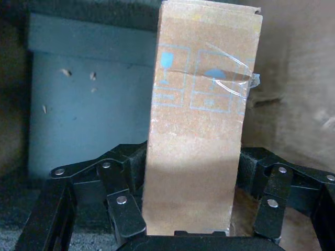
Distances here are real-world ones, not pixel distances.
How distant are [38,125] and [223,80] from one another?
0.29 meters

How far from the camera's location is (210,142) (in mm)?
125

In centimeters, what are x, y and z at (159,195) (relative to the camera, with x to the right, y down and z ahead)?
(-0.4, 3.9, 12.7)

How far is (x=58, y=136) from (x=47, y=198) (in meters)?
0.26

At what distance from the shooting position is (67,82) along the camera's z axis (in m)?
0.31

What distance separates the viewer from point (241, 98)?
12.2 cm

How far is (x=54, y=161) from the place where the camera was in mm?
331

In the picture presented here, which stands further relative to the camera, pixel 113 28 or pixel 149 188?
pixel 113 28

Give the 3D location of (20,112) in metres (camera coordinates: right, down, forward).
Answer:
(-0.203, -0.018, 0.319)

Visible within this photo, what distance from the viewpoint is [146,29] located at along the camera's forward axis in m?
0.29

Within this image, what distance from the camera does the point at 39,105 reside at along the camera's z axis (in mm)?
316

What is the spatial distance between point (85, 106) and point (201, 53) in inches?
9.45

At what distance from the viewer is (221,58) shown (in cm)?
12.0

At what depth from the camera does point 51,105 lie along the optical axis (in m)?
0.32

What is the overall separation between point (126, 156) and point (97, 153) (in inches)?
8.96

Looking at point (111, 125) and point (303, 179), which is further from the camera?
point (111, 125)
